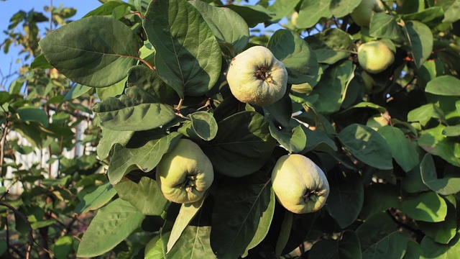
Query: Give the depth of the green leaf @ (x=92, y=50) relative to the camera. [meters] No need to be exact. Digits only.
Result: 0.87
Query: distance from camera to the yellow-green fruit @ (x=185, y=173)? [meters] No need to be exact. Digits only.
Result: 0.81
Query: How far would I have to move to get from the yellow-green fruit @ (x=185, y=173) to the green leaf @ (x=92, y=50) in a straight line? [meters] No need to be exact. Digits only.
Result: 0.19
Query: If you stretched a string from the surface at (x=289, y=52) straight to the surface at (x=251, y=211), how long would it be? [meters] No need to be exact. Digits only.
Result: 0.22
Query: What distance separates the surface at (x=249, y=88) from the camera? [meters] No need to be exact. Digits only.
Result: 0.84
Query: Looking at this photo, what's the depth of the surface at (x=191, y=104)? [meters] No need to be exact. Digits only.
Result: 0.92
